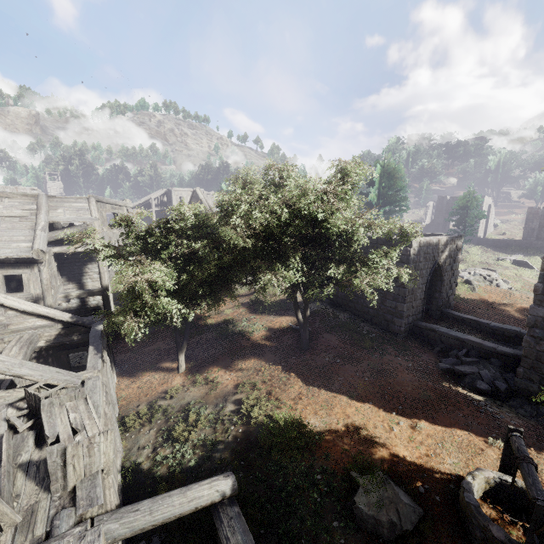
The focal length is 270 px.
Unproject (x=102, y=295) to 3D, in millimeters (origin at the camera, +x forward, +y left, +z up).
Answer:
(17234, 10745, -1481)

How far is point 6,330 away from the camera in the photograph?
1045cm

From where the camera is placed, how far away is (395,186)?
2862 cm

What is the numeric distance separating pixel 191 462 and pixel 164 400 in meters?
3.55

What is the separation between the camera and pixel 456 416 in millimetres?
9227

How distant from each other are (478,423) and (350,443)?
440cm

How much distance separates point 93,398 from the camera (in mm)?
7332

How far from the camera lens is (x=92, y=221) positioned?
53.1 ft

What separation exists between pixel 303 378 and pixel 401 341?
6.00 m

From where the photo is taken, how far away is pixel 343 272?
10141 millimetres

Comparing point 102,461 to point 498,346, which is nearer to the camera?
point 102,461

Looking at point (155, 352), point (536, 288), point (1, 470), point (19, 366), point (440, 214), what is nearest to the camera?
point (1, 470)

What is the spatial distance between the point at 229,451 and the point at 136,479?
2943 mm

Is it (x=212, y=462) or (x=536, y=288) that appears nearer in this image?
(x=212, y=462)

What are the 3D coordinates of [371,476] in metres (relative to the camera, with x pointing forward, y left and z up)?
(6.84, -2.51, -5.14)

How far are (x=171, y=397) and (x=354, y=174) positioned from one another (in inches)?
442

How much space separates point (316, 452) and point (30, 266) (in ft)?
49.9

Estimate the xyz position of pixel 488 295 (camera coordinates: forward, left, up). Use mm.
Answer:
(20344, -16180, -1748)

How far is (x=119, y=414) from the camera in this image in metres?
11.0

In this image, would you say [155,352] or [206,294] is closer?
[206,294]

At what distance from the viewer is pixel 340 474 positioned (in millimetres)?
7266

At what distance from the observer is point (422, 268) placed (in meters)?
14.5

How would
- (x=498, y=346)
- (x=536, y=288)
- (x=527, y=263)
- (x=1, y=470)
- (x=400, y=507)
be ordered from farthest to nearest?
1. (x=527, y=263)
2. (x=498, y=346)
3. (x=536, y=288)
4. (x=400, y=507)
5. (x=1, y=470)
